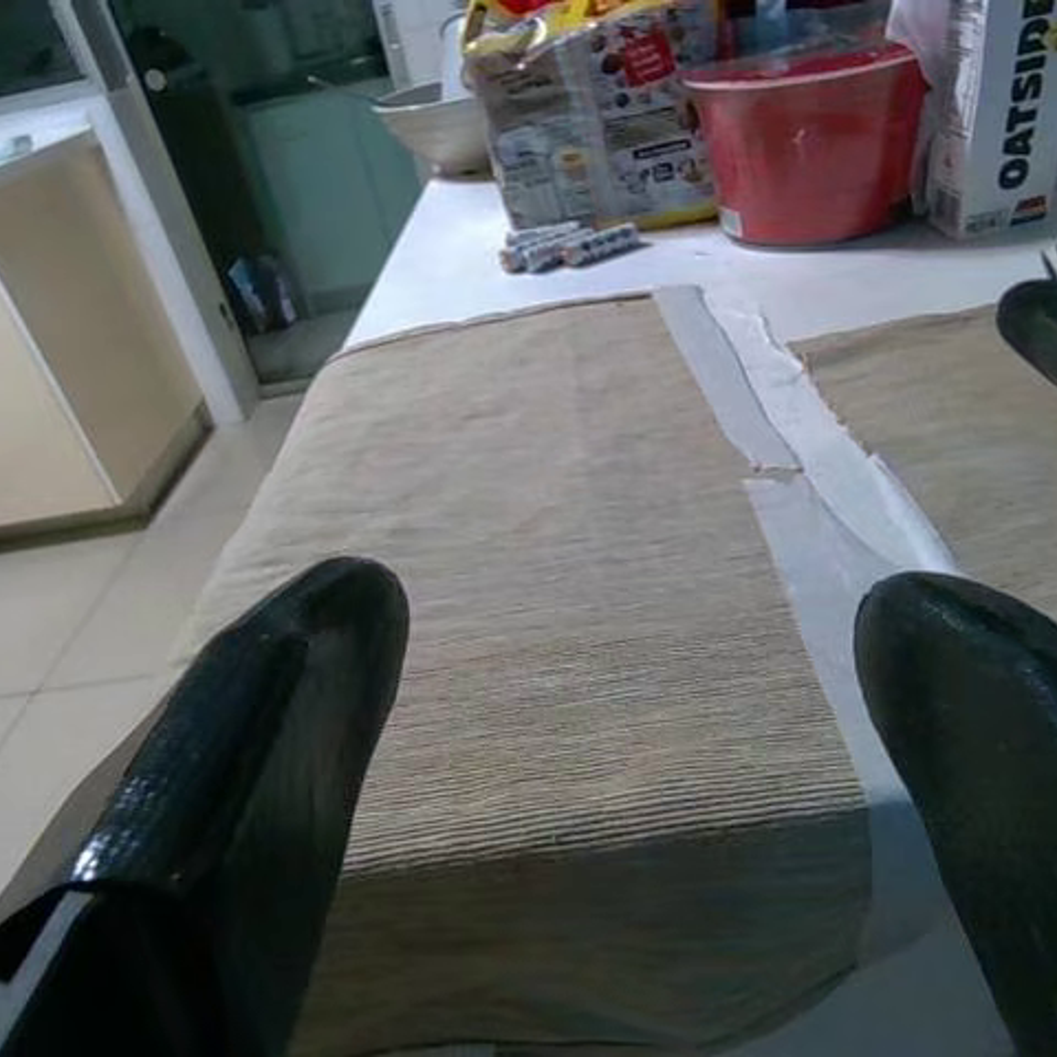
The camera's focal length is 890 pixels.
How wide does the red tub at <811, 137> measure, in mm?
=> 99 millimeters
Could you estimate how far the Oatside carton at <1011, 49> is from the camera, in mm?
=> 378 millimeters
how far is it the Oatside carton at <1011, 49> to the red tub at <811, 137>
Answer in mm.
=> 89 millimeters
